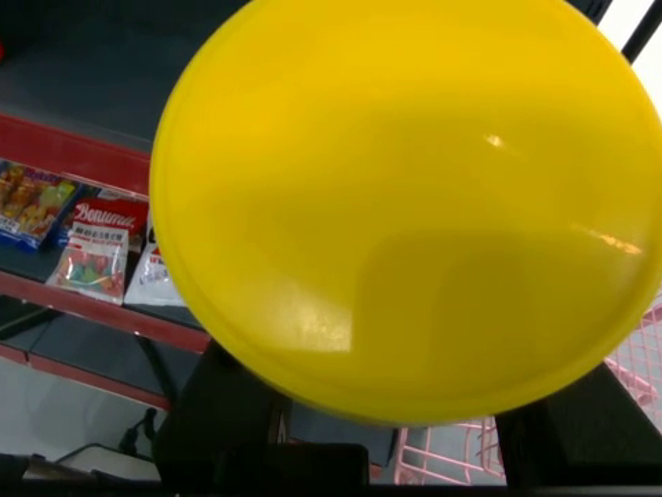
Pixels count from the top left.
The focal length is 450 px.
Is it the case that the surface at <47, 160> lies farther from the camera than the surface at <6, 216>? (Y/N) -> N.
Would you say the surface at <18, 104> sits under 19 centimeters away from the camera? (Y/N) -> N.
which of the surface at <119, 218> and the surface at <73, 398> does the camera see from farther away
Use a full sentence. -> Measured from the camera, the farther of the surface at <119, 218> and the surface at <73, 398> is the surface at <73, 398>.
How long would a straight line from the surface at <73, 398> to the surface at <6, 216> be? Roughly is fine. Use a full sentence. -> The direct distance between the surface at <73, 398> and the surface at <6, 216> works out to 56 centimeters.
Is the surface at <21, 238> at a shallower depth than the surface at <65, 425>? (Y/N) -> Y.
